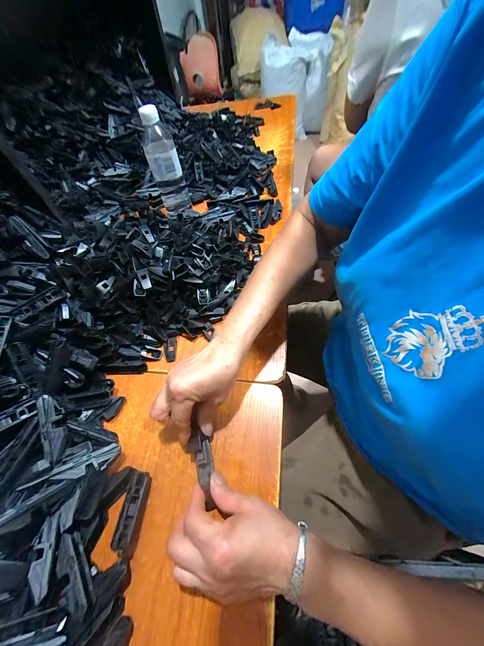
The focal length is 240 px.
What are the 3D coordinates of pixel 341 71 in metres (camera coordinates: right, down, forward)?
(0.742, -1.887, 1.879)

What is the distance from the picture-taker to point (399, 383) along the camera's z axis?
227 millimetres

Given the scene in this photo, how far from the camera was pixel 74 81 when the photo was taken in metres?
0.69

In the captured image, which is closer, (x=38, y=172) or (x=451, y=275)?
(x=451, y=275)

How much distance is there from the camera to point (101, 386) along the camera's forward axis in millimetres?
350

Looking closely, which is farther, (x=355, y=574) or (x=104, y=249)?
(x=104, y=249)

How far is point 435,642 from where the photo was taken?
0.573ft

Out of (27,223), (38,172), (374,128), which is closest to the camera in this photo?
(374,128)

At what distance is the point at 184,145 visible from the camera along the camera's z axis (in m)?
0.68

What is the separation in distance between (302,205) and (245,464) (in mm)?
345

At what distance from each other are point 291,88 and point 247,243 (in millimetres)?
2481

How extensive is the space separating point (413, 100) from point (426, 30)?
37.8cm

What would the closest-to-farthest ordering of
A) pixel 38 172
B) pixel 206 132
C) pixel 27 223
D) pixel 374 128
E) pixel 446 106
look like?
pixel 446 106 → pixel 374 128 → pixel 27 223 → pixel 38 172 → pixel 206 132

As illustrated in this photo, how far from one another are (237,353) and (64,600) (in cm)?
29.1

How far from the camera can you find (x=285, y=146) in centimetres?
79.6

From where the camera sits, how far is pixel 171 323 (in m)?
0.40

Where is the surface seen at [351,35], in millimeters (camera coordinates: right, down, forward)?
(785, -2063, 1807)

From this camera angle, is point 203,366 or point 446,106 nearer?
point 446,106

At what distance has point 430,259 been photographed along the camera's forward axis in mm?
199

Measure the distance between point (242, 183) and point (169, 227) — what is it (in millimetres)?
262

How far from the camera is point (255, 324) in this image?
0.990ft

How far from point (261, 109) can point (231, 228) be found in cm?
80.5

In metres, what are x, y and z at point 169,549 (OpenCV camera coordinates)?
(-0.069, 0.217, 0.224)
